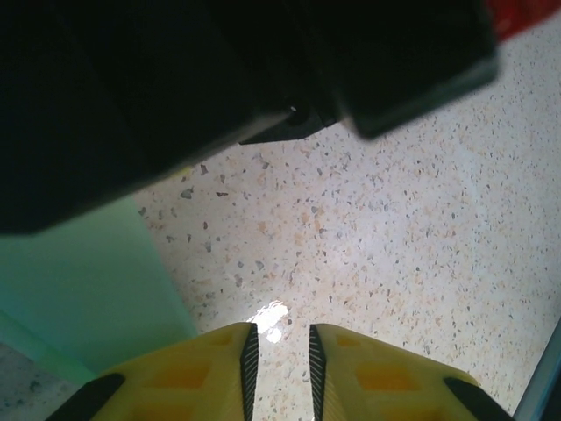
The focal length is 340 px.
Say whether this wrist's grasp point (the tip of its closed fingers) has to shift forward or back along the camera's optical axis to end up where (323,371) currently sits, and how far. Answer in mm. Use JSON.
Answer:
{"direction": "back", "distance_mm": 24}

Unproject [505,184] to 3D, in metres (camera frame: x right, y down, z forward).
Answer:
(0.163, -0.018, 0.245)

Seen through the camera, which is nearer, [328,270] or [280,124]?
[280,124]

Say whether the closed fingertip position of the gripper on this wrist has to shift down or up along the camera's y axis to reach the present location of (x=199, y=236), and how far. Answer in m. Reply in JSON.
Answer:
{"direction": "up", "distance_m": 0.026}

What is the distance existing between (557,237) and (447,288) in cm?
19.0

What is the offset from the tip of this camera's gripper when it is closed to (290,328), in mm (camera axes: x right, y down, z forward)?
(3, 11, 36)

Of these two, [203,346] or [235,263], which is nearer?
[203,346]

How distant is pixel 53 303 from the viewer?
0.280ft

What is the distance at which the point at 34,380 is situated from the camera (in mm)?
84

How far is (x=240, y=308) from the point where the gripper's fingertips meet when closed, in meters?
0.029

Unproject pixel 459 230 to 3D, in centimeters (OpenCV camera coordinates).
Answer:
(10.8, 1.2, 20.5)

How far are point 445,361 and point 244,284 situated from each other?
14.0 centimetres

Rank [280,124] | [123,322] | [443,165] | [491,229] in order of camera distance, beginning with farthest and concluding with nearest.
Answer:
[491,229] > [443,165] > [123,322] > [280,124]

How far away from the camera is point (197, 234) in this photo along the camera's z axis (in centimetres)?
11.0

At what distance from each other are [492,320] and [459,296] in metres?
0.046

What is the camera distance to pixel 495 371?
22.4 centimetres

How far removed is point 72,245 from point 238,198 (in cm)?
5.2

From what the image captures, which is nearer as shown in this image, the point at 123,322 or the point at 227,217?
the point at 123,322

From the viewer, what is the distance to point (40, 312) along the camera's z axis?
8.4cm

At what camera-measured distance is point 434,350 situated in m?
0.184

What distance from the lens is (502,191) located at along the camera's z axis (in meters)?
0.241

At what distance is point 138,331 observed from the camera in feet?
0.319

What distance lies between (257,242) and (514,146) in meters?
0.237

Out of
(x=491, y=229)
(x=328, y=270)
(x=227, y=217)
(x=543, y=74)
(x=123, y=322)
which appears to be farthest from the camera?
(x=543, y=74)

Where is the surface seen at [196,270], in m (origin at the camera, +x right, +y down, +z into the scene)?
(-0.027, 0.019, 0.109)

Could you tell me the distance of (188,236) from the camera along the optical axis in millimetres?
108

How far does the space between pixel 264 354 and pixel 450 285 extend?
0.127 meters
